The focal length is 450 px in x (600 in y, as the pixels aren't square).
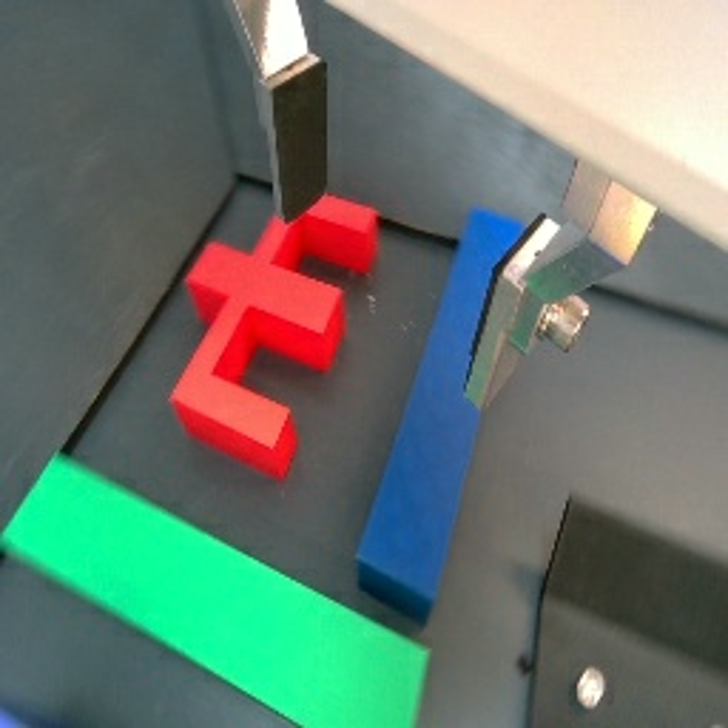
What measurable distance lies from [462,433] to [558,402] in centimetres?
8.9

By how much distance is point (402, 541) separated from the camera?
0.20 m

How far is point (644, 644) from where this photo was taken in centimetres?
20.8

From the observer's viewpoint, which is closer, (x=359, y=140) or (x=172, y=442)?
(x=172, y=442)

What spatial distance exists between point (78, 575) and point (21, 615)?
0.06m

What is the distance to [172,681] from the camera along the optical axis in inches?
8.37

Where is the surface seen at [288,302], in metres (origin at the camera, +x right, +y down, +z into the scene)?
(-0.042, -0.030, 0.281)

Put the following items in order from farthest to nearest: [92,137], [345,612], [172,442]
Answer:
[92,137] → [172,442] → [345,612]

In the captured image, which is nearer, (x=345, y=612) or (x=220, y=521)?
(x=345, y=612)

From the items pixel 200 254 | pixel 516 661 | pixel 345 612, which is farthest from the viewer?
pixel 200 254

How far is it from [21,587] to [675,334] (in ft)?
1.35

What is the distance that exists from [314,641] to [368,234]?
0.20 meters

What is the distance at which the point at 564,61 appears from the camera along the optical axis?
61 millimetres

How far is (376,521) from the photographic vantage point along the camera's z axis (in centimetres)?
20.8

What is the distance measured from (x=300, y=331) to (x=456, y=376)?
0.320 ft

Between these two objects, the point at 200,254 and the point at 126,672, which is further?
the point at 200,254

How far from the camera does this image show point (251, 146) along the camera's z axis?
0.38 meters

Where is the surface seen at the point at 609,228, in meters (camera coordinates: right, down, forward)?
(0.056, -0.023, 0.097)

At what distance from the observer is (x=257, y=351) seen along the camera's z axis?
0.30 metres

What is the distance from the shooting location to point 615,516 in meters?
0.20

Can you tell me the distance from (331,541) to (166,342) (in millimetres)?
159

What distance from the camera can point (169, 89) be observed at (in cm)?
34.2

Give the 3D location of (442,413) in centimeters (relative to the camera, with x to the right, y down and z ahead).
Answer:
(4.5, 1.8, 23.3)
